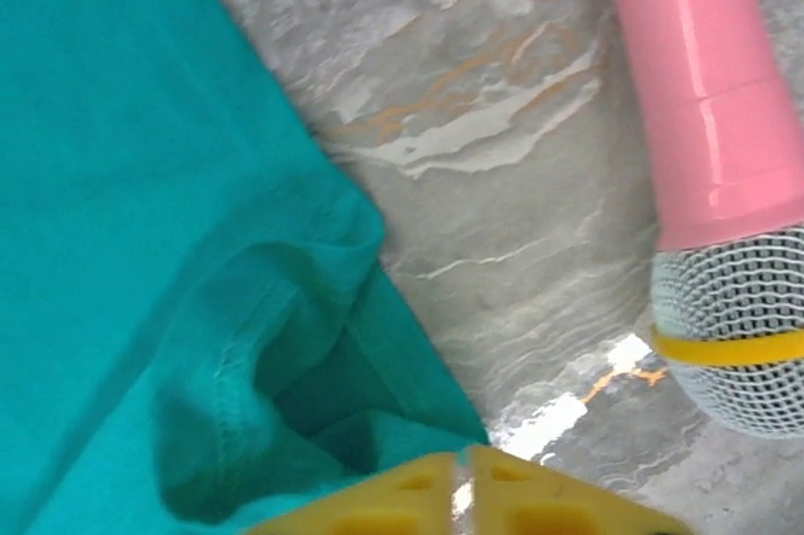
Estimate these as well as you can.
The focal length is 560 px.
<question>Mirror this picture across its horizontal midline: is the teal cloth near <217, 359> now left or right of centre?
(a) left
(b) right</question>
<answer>(a) left</answer>
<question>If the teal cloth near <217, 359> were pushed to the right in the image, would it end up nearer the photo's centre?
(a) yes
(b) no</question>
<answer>(a) yes</answer>
